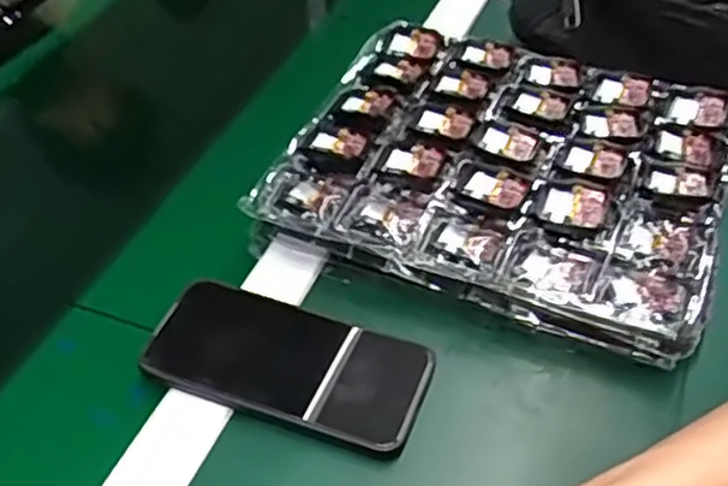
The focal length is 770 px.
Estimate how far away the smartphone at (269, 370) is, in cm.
44.8
